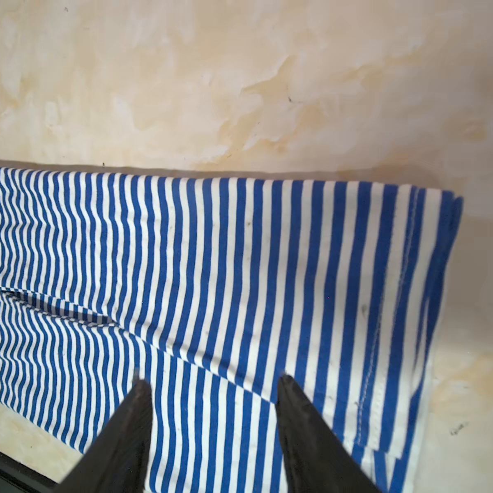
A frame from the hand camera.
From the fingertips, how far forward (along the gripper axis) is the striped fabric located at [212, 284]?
7.0 centimetres or so.
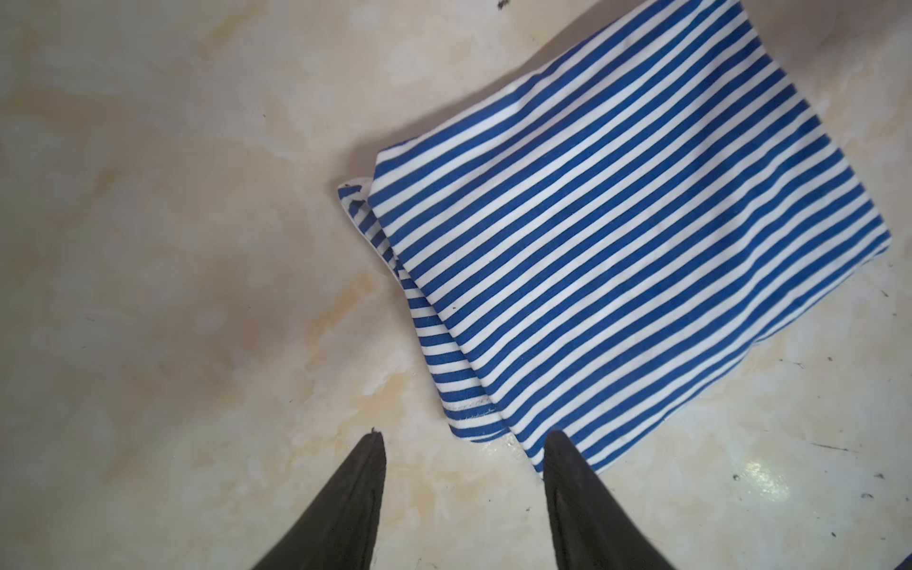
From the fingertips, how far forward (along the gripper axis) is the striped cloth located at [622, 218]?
10.0 centimetres or so.
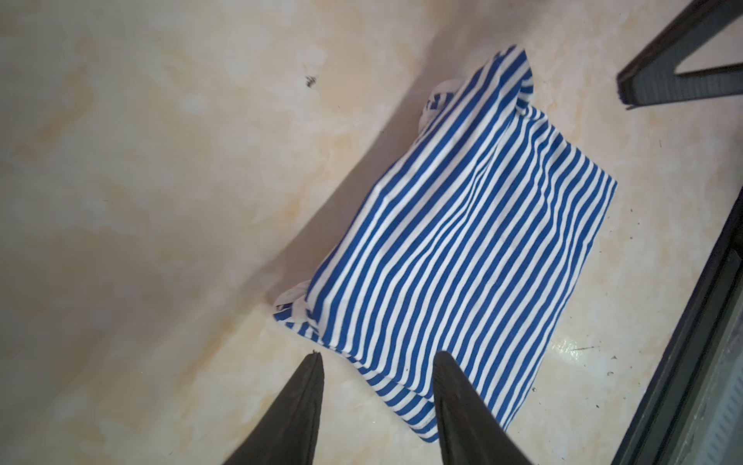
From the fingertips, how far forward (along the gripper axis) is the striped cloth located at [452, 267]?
9.5 centimetres or so.
